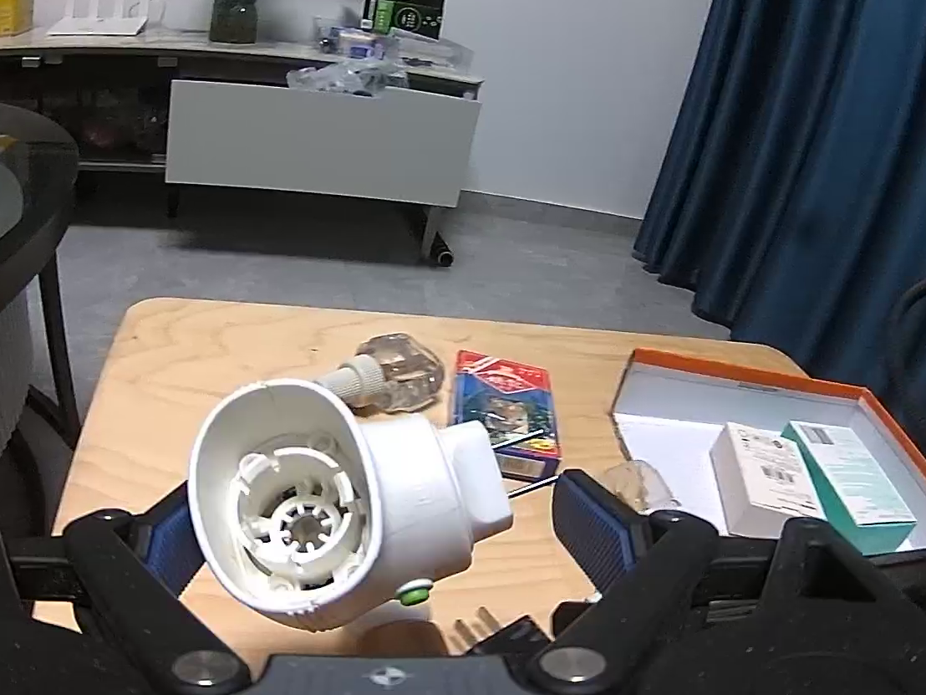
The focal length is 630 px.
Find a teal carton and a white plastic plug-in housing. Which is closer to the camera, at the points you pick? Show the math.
Teal carton: at (861, 501), depth: about 28.8 cm
White plastic plug-in housing: at (317, 513), depth: about 12.3 cm
Comparison: 12.3 < 28.8
Closer to the camera: white plastic plug-in housing
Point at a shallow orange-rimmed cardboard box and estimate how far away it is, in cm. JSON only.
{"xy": [670, 407], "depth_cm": 37.7}
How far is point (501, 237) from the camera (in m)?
1.683
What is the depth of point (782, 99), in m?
1.213
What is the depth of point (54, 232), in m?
0.371
